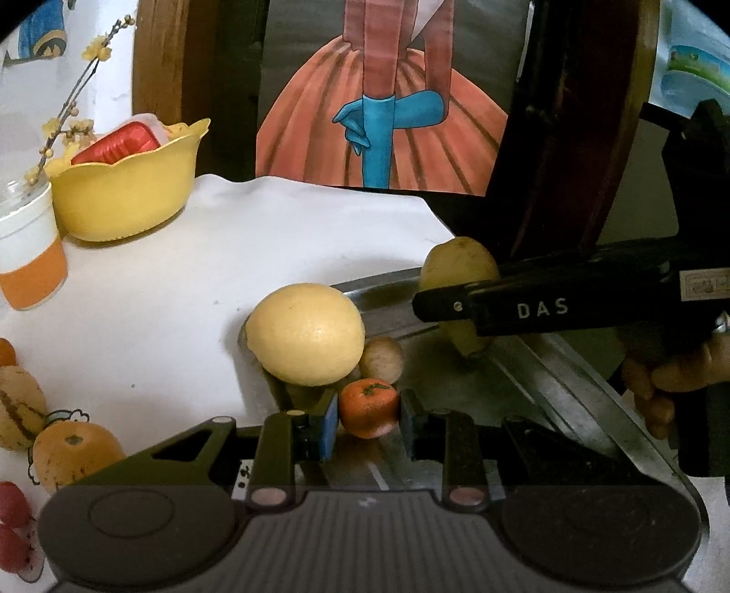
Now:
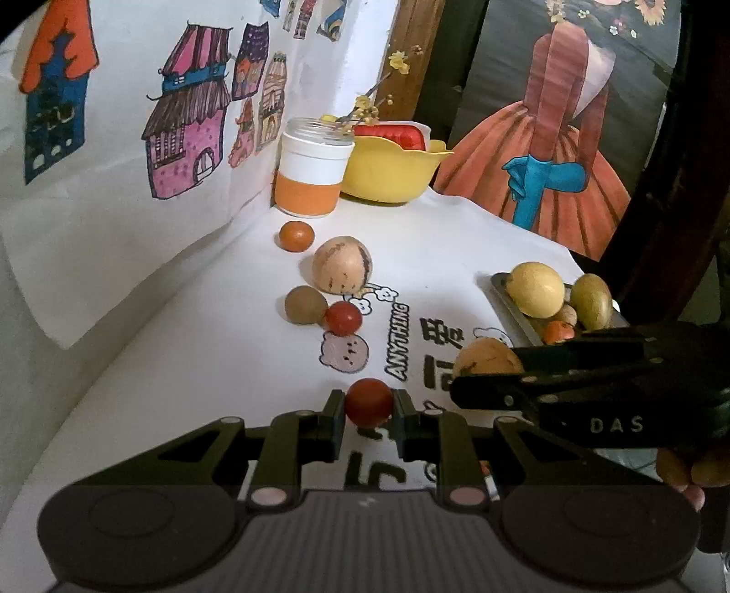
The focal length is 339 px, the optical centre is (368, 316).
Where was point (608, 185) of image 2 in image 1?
[476, 106]
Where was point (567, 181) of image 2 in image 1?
[421, 114]
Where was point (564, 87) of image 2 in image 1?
[393, 7]
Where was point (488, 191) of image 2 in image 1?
[323, 153]
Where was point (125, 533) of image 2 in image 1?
on the gripper
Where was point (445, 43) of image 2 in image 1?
[233, 0]
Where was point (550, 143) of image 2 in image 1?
[387, 76]
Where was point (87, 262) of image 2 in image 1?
out of view
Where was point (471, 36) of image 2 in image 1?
out of view
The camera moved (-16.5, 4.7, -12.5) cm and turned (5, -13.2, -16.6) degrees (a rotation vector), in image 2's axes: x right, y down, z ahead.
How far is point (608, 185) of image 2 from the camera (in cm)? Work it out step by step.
In image 1: (476, 106)
Lens distortion: too large to triangulate
Estimated depth ≈ 73.9 cm
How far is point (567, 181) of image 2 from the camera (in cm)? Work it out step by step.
In image 1: (421, 114)
Lens distortion: too large to triangulate
Estimated depth ≈ 75.7 cm
